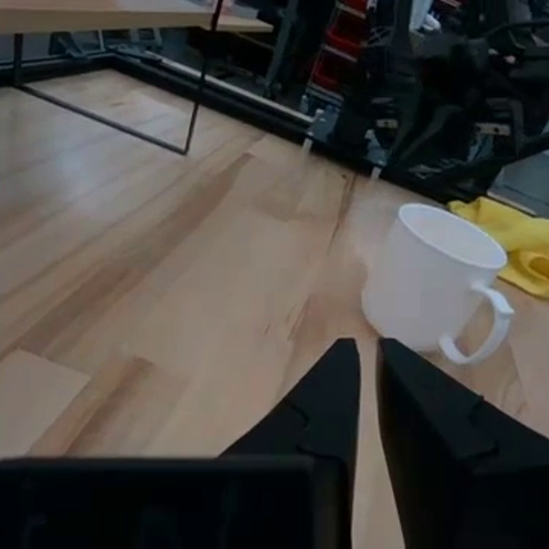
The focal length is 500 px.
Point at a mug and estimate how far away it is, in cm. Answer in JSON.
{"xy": [433, 285], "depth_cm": 34.2}
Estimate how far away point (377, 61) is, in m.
0.64
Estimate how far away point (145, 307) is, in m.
0.32
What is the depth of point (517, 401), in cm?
38.5
